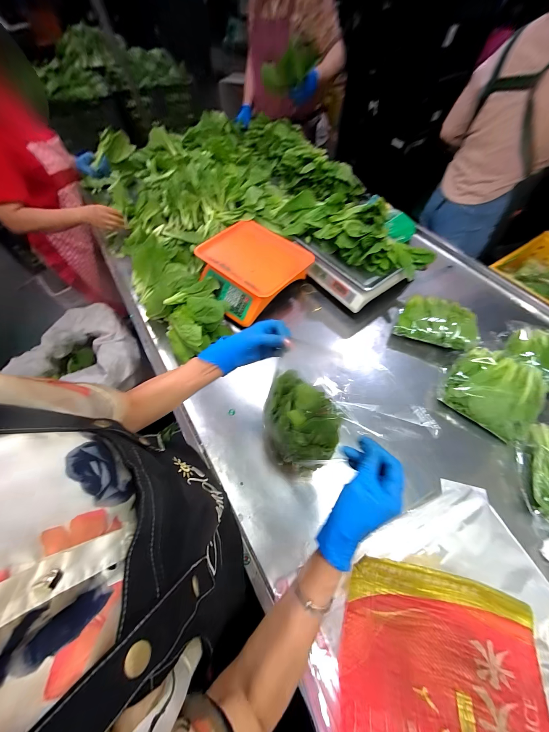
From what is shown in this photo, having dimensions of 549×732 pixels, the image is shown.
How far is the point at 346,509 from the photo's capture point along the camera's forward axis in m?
0.274

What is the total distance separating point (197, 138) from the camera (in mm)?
1362

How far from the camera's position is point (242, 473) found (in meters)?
0.542

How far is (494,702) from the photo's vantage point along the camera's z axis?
0.355 m

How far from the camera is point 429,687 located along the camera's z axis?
14.62 inches

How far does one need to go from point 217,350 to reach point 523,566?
0.678m

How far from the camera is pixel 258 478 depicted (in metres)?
0.537

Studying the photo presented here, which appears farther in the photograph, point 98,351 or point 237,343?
point 98,351

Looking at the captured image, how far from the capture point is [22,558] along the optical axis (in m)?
0.147

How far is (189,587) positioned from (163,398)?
0.909 ft

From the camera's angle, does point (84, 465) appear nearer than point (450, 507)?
Yes

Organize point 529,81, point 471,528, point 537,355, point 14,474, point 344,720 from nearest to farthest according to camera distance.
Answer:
point 14,474 → point 344,720 → point 471,528 → point 537,355 → point 529,81

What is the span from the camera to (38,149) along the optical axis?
0.874 meters

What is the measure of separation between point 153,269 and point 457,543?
1.010 m

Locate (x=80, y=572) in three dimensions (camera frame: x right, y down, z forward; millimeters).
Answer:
(-132, 141, 167)

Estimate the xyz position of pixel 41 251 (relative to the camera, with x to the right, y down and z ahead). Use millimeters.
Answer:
(-992, -486, 1038)

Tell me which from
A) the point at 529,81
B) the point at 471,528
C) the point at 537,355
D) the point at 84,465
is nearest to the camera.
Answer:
the point at 84,465

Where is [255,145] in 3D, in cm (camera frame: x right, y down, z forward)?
(-10.3, -119.5, 131.9)

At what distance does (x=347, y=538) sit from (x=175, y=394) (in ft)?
1.085

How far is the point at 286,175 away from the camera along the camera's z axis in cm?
113.1

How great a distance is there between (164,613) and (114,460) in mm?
125

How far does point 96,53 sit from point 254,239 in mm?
2191

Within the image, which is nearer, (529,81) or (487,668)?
(487,668)
